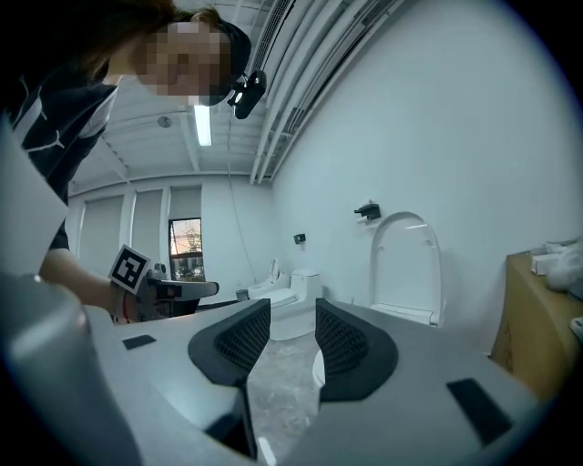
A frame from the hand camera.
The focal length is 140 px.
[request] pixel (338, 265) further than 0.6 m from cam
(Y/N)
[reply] Y
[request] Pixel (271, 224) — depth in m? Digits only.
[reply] 2.87
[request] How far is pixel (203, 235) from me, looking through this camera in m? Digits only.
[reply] 2.34
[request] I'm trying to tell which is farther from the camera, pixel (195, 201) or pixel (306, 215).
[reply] pixel (195, 201)
